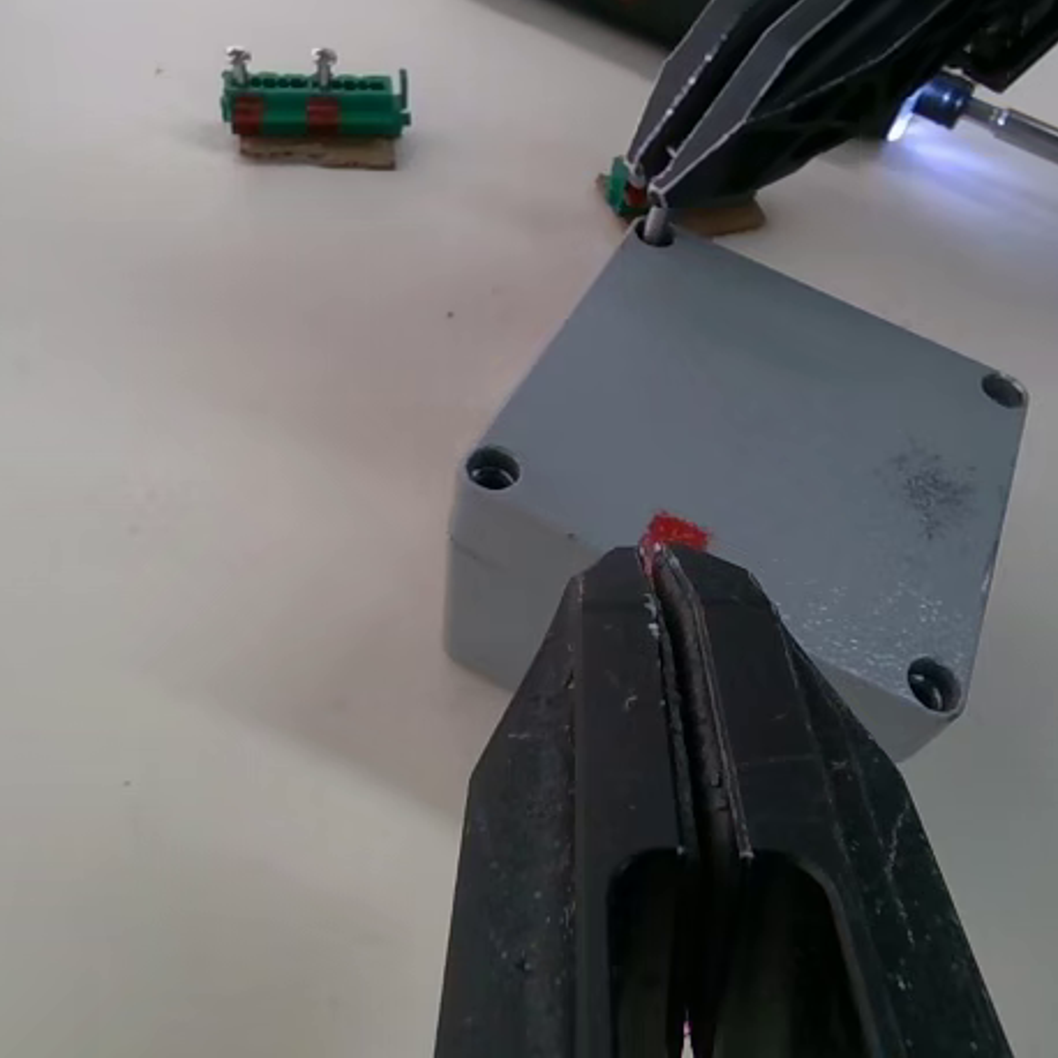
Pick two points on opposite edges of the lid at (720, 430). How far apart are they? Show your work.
Actual span ~ 7.4 cm
Endpoints: (551, 346), (989, 565)
Span in the image = sqrt((989 - 551)**2 + (565 - 346)**2) = 490 px
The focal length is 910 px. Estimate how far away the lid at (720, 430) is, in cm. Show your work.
Distance = focal length * actual span / span in the image = 910 * 7.4 / 490 = 13.7 cm
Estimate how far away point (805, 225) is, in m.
0.27
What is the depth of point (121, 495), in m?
0.18
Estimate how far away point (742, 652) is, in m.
0.07
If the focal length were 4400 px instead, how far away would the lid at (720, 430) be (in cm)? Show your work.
Distance = focal length * actual span / span in the image = 4400 * 7.4 / 490 = 66.4 cm
